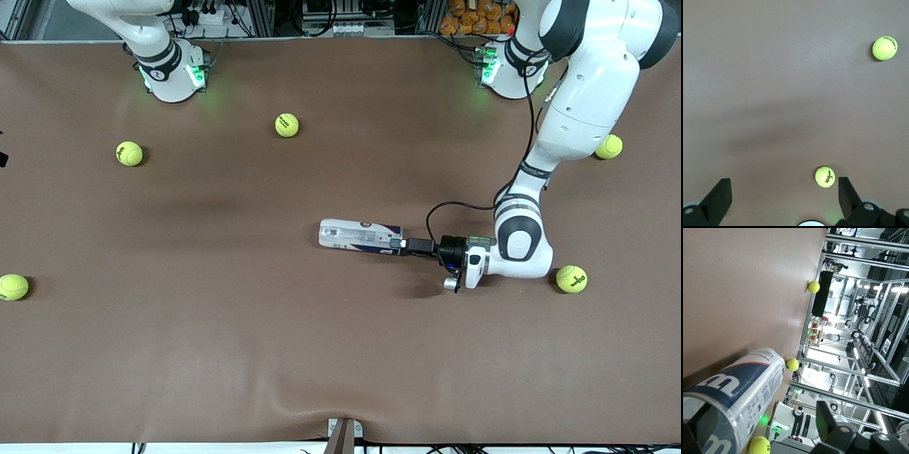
fingertip distance (the can at (x=734, y=393)):
34 millimetres
